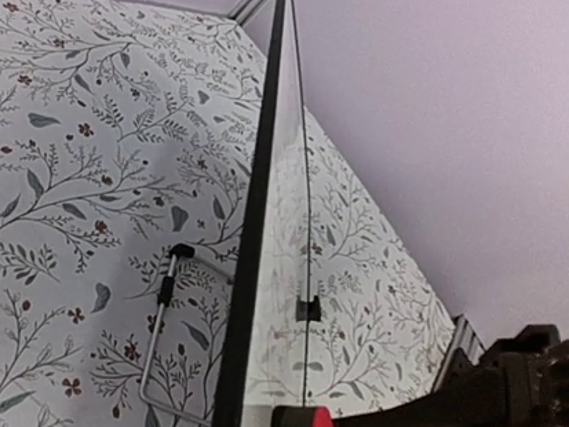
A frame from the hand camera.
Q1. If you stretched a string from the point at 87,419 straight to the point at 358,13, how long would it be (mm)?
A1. 779 millimetres

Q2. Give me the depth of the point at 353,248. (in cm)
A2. 66.2 centimetres

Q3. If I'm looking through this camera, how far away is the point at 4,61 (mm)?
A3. 386 millimetres

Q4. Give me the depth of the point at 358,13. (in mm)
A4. 802 millimetres

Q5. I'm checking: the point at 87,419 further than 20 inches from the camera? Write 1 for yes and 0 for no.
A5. 0

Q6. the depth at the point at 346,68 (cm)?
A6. 83.6 centimetres

